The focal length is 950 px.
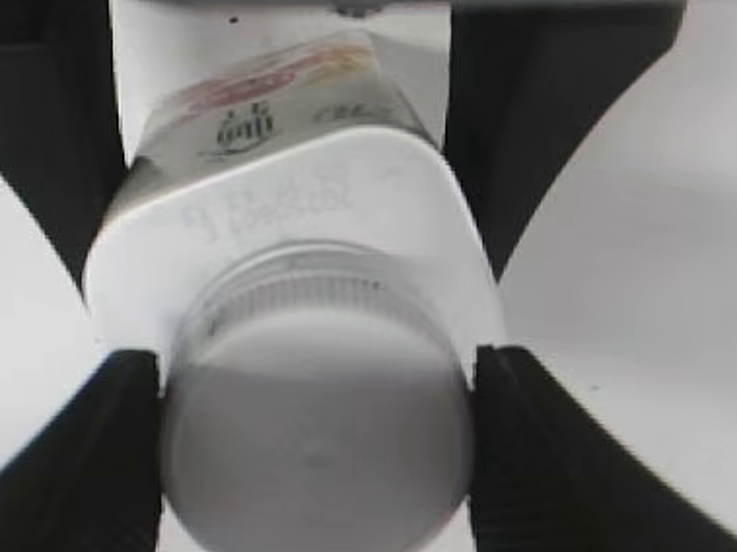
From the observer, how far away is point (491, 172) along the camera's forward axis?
0.152 meters

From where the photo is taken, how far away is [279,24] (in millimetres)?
220

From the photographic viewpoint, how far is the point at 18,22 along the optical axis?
0.392 feet

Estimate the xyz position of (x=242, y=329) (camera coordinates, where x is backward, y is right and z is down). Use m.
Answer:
(-0.111, -0.015, 0.006)

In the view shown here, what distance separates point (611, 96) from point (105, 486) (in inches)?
3.54

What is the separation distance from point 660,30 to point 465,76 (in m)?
0.037

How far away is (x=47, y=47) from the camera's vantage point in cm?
11.8

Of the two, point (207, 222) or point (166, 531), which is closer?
point (207, 222)

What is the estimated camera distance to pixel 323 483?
117 mm

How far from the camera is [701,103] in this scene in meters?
0.239

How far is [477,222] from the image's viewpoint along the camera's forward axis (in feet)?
0.527

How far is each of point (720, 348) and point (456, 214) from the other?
0.155 m

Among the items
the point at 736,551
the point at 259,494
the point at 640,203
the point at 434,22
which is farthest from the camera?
the point at 640,203

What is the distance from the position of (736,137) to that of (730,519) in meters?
0.113

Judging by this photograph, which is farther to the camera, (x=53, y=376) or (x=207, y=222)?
(x=53, y=376)

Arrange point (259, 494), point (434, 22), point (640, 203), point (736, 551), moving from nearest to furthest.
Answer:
point (736, 551)
point (259, 494)
point (434, 22)
point (640, 203)

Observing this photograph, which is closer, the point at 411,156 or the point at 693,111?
the point at 411,156

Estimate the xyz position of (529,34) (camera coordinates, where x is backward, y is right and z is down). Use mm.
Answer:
(-132, 22, -34)

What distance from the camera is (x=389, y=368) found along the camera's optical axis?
114 mm

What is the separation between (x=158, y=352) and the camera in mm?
136

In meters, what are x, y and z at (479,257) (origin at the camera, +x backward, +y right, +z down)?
(-0.140, 0.016, -0.003)

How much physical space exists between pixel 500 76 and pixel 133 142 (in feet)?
0.362

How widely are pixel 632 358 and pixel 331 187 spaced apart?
155 millimetres
